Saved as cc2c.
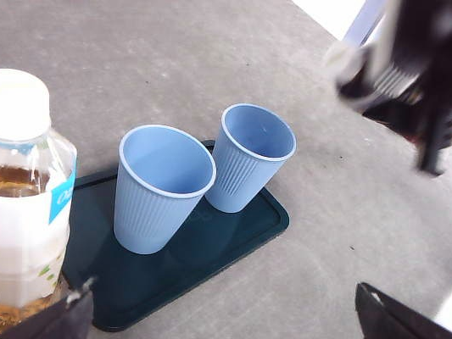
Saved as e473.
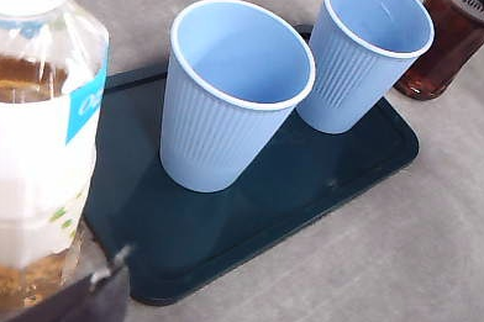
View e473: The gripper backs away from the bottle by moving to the right.
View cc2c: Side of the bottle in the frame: left.
